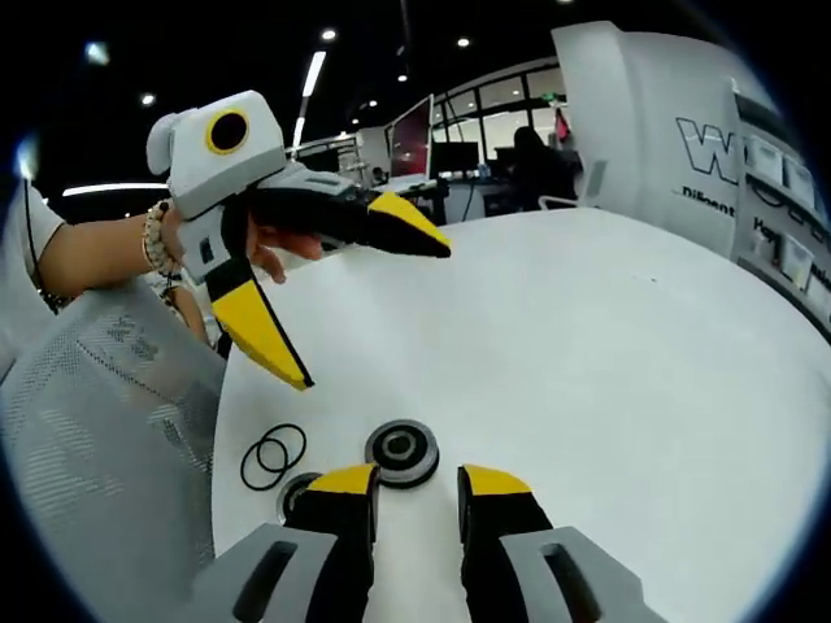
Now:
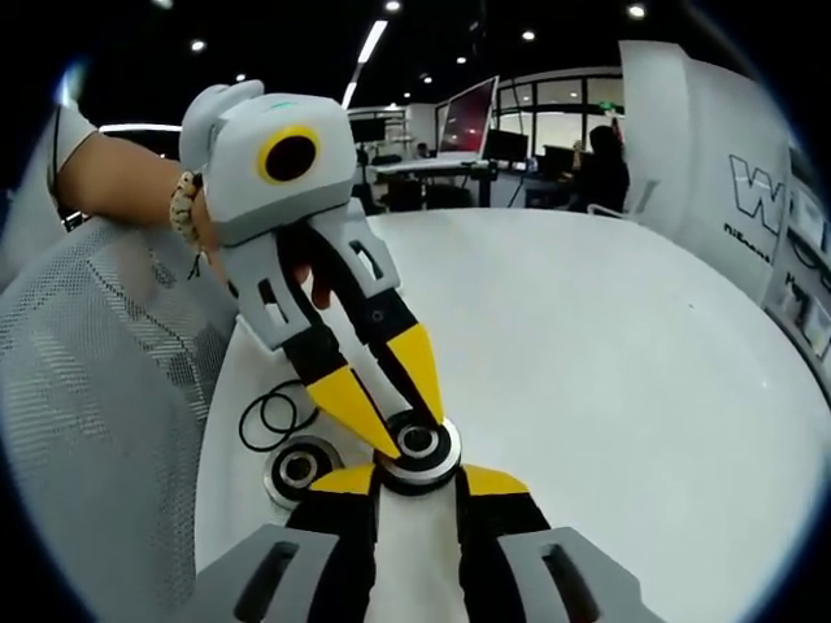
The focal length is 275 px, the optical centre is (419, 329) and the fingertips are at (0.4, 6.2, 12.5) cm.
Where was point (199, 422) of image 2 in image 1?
[204, 475]
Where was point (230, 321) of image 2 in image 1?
[216, 377]
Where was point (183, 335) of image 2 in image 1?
[175, 397]
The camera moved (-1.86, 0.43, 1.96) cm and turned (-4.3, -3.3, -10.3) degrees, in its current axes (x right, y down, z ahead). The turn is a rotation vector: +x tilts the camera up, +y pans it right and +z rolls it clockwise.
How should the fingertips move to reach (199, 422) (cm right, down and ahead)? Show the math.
In image 1: (204, 475)
Lens distortion: too large to triangulate
Depth by eye ≈ 15.5 cm
Right of the camera ≈ -17.2 cm
Down from the camera ≈ 7.3 cm
Offset = (right, down, depth) − fingertips = (-17.2, 7.3, 15.5) − (0.4, 6.2, 12.5) = (-17.6, 1.1, 3.0) cm
Would closing now pinch that exact spot? no
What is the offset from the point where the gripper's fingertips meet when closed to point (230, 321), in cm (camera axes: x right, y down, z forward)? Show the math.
In image 1: (216, 377)
Lens distortion: too large to triangulate
Depth by eye ≈ 24.5 cm
Right of the camera ≈ -20.3 cm
Down from the camera ≈ -0.9 cm
Offset = (right, down, depth) − fingertips = (-20.3, -0.9, 24.5) − (0.4, 6.2, 12.5) = (-20.7, -7.1, 12.0) cm
Would closing now pinch that exact spot? no
